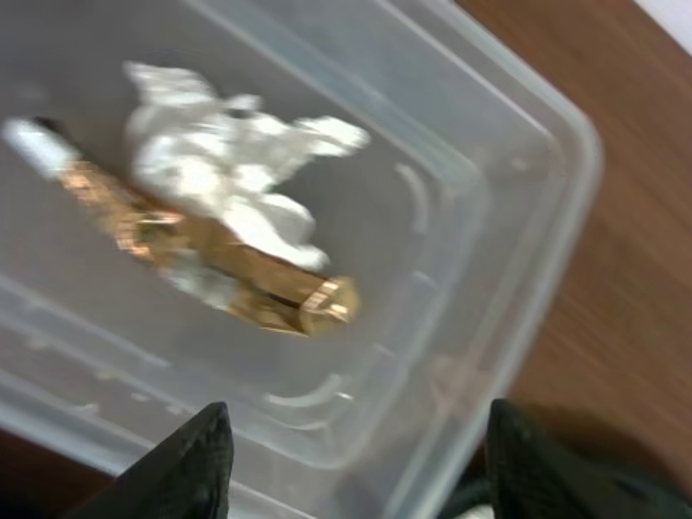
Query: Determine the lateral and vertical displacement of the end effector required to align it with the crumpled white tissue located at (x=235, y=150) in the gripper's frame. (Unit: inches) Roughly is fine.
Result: 2 inches left / 1 inch up
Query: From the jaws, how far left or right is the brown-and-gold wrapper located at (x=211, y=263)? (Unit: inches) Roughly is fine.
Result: 3 inches left
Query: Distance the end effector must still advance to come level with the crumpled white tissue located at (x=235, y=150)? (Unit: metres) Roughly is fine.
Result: 0.14 metres
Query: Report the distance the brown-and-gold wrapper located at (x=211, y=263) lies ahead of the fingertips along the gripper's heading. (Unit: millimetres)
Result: 118 millimetres
